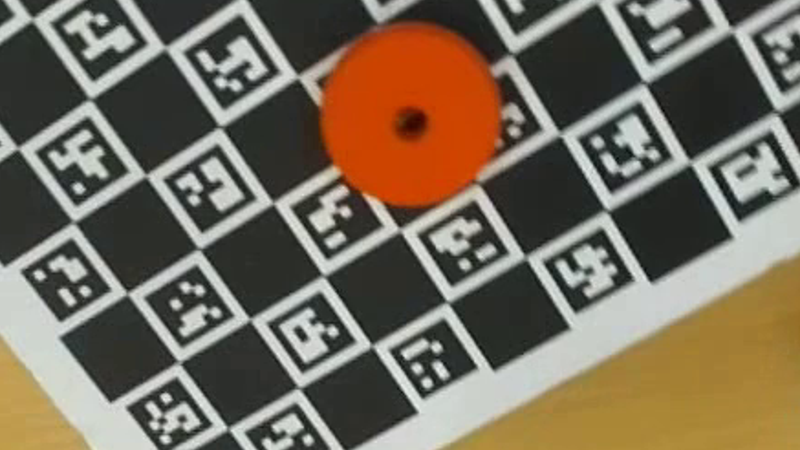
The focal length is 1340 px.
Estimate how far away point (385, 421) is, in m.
0.309
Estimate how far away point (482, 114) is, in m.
0.271
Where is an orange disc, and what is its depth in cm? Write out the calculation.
Pixel: (412, 112)
Endpoints: (360, 189), (463, 40)
Apparent span = sqrt((463 - 360)^2 + (189 - 40)^2) = 181 px
True span ≈ 3.7 cm
Distance = focal length * true span / apparent span = 1340 * 3.7 / 181 = 27.4 cm
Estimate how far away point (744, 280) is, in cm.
29.1
